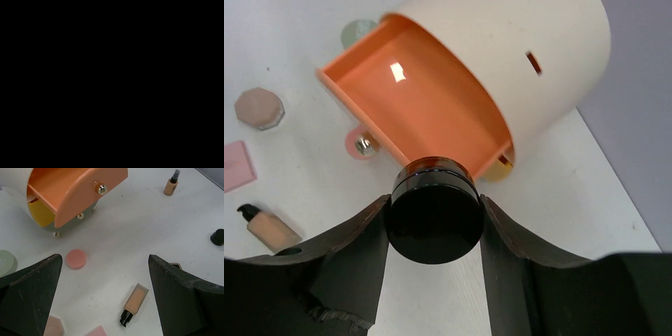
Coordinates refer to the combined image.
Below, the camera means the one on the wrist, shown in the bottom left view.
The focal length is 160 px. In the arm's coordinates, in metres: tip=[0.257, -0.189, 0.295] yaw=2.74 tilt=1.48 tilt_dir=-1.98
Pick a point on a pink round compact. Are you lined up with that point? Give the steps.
Pink round compact: at (75, 259)
Where the gripper would land if it went straight down: (99, 311)
Offset right in the picture ≈ -0.069 m
Offset up in the picture ≈ 0.130 m
Picture right, in the arm's axes = (cos(yaw), sin(yaw)) = (cos(2.74), sin(2.74)) = (-0.920, 0.391)
Picture up, in the arm's axes = (-sin(yaw), cos(yaw)) = (-0.391, -0.920)
Move = offset right * picture right + offset up * picture up = -0.069 * (-0.920, 0.391) + 0.130 * (-0.391, -0.920) = (0.013, -0.147) m
Goal = tip + move = (0.257, -0.189) + (0.013, -0.147) = (0.270, -0.336) m
Distance to move = sqrt(0.013^2 + (-0.147)^2) = 0.148 m
Lined up (within 0.02 m)? 0.148 >= 0.02, so no
